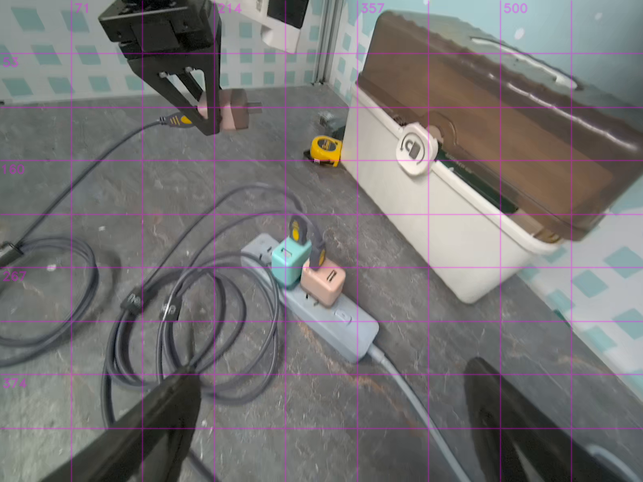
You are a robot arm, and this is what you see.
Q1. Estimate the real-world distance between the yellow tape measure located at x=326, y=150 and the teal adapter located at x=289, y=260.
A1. Roughly 268 millimetres.

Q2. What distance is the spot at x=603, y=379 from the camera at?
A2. The camera is 331 millimetres from the spot at x=603, y=379.

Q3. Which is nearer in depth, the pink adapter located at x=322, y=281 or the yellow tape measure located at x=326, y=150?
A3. The pink adapter is closer.

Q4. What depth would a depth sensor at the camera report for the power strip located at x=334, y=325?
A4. It's about 283 millimetres away.

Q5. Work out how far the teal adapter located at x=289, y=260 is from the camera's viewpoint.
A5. About 266 millimetres from the camera.

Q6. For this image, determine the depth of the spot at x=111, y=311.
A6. Roughly 282 millimetres.

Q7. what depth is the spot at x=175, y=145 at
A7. It's roughly 451 millimetres from the lens.

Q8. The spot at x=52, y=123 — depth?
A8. Depth: 430 millimetres.

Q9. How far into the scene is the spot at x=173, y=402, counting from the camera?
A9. It's 83 millimetres away.

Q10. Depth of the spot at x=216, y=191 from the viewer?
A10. About 406 millimetres from the camera.

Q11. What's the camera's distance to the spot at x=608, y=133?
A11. It's roughly 197 millimetres from the lens.

